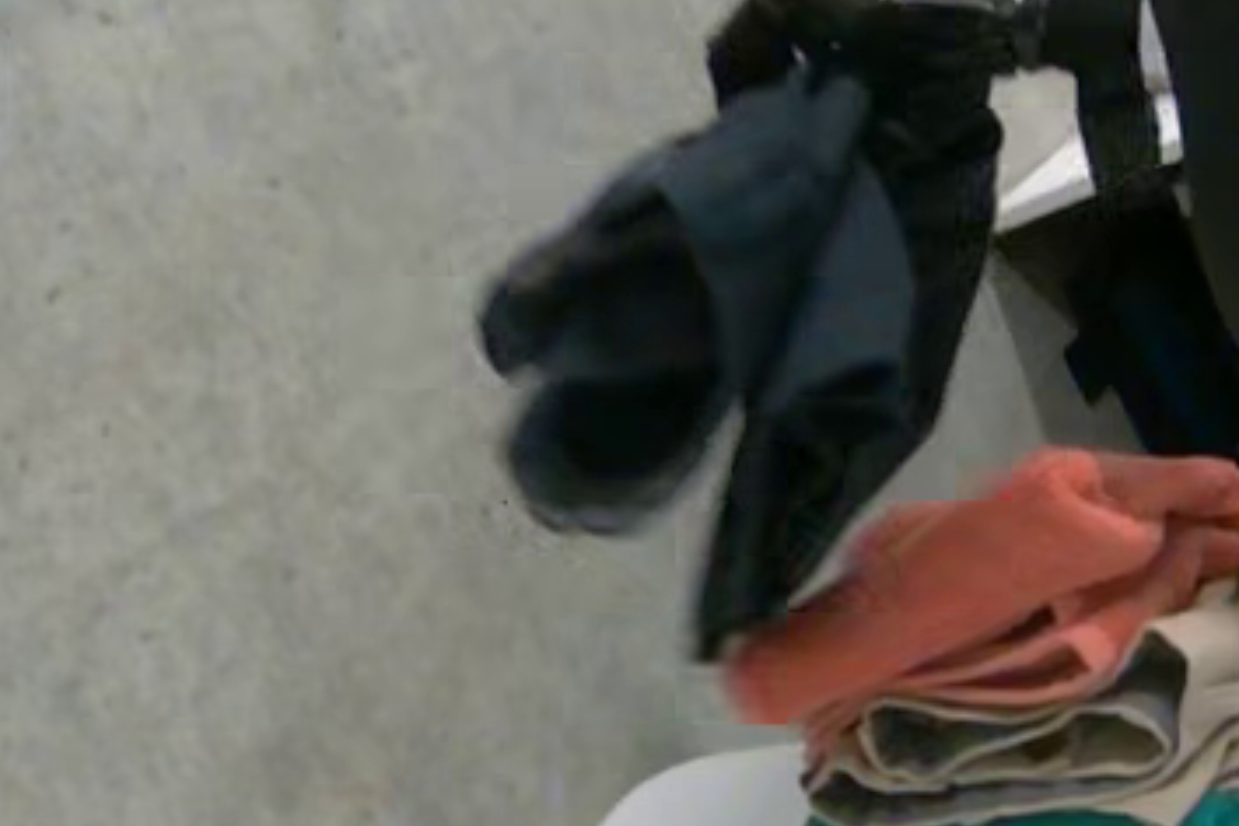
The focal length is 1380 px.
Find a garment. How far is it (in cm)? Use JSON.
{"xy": [1009, 596], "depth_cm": 55.3}
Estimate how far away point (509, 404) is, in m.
0.97
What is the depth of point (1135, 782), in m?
0.53
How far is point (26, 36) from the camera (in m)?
0.78
